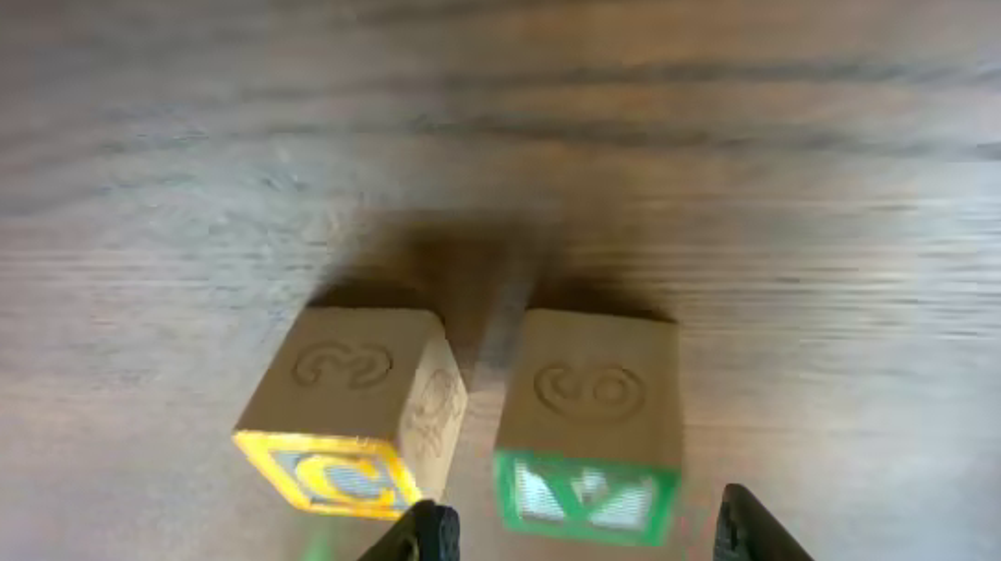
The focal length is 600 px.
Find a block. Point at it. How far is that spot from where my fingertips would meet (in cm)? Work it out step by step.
Where the fingertips would meet: at (558, 531), depth ≈ 9.5 cm
Block: at (348, 429), depth ≈ 9.6 cm
Forward = object depth - fingertip depth = 9.6 - 9.5 = 0.1 cm
Right of the fingertips ≈ -3.4 cm
Down from the fingertips ≈ -1.6 cm
Distance = √(forward² + right² + down²) = √(0.1² + (-3.4)² + (-1.6)²) = 3.8 cm
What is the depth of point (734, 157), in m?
0.08
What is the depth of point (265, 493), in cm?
18.9
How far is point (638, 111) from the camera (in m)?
0.08
